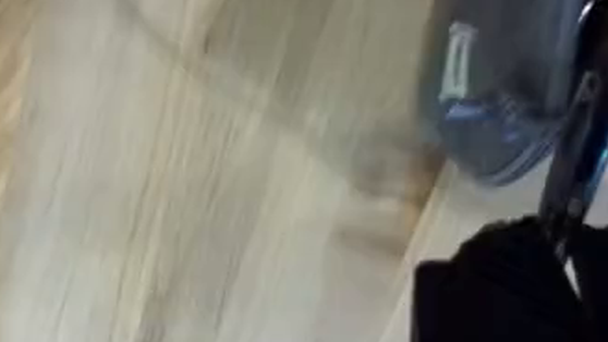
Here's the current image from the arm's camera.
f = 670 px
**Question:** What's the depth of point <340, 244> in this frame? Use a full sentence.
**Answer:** The distance between the camera and point <340, 244> comes out to 405 mm.

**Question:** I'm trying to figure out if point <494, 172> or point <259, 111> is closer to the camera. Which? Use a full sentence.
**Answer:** Comparing point <494, 172> and point <259, 111>, the smaller distance from the camera belongs to point <494, 172>.

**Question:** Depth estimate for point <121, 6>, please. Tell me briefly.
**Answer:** The camera depth at point <121, 6> is 366 mm.

